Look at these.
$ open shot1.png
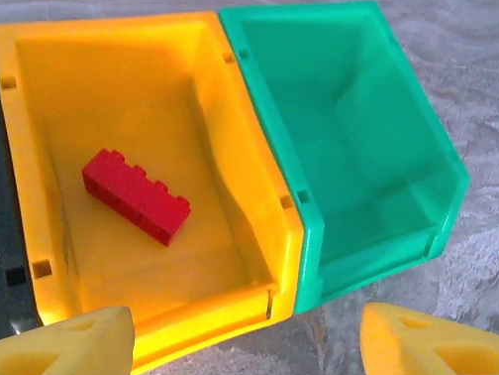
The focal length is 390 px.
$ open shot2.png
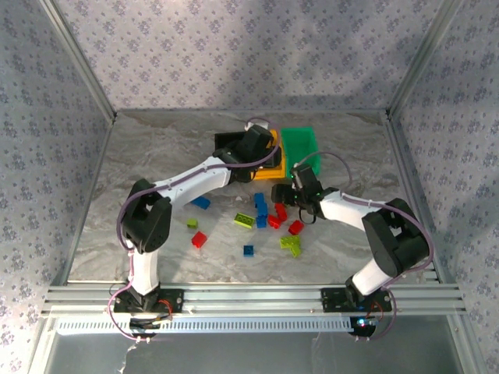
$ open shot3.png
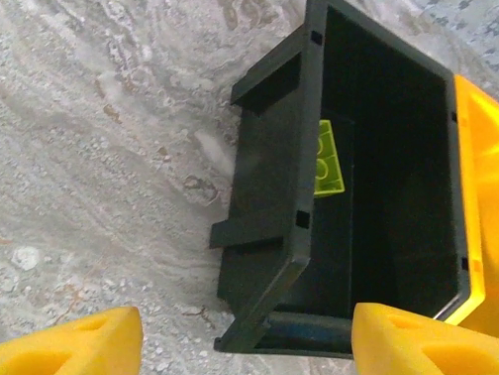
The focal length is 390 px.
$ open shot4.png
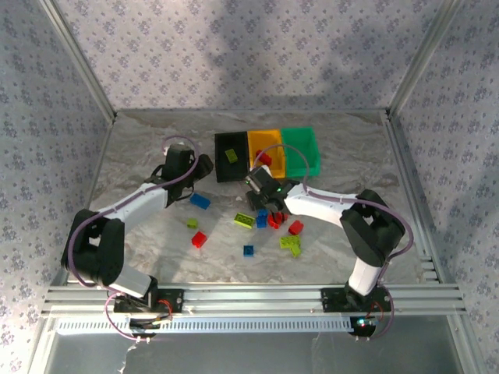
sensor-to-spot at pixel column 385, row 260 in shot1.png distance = 25.1 centimetres
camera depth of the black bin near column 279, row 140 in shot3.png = 19.4 centimetres
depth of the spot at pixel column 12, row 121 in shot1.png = 17.0 centimetres
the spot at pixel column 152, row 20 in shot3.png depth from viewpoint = 23.0 centimetres
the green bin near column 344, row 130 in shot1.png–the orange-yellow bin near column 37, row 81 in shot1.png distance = 22.4 centimetres
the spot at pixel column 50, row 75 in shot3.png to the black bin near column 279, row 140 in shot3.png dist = 12.0 centimetres
